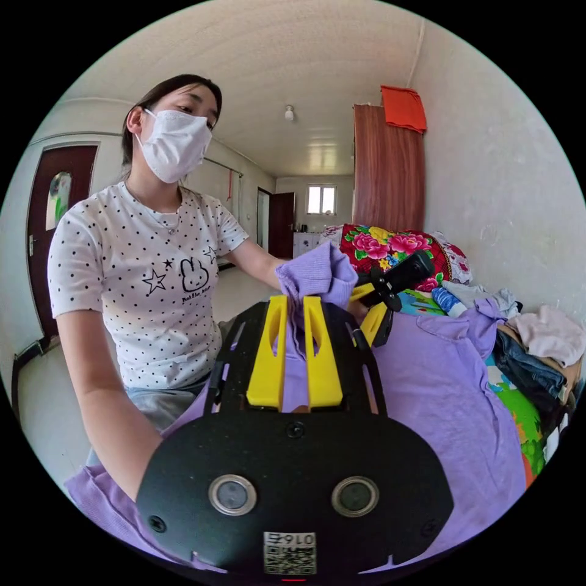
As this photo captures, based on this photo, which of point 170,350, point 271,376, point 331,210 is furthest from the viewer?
point 331,210

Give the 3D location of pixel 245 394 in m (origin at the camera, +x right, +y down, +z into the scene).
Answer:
(-0.019, 0.038, 0.060)

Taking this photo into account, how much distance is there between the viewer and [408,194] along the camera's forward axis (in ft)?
4.58

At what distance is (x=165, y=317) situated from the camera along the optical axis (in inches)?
13.29

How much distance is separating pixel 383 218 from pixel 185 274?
1.89 metres

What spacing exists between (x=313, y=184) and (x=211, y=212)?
616.8 cm

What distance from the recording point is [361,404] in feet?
0.18

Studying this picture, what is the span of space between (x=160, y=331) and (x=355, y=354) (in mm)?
436

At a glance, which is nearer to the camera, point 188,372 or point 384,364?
point 384,364

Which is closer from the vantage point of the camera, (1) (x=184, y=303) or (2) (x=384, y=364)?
(2) (x=384, y=364)

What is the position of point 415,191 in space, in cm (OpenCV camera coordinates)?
(130.3, -113.8, 135.3)

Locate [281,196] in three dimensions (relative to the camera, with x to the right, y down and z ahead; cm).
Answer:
(-46.1, -352.1, 539.7)

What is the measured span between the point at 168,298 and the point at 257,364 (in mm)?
370

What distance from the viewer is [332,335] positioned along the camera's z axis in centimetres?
8.6

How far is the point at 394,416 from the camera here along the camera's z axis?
0.629 ft

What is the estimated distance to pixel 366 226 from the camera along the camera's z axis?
1.25m

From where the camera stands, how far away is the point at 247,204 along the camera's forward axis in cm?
455.4

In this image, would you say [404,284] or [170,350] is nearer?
[404,284]

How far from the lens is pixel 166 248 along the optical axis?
0.30 m

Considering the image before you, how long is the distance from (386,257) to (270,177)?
245.97 inches

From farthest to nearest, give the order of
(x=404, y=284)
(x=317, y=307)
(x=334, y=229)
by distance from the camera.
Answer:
(x=334, y=229) > (x=404, y=284) > (x=317, y=307)

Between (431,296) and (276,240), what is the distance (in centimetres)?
561.7

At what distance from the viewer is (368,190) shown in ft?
5.01
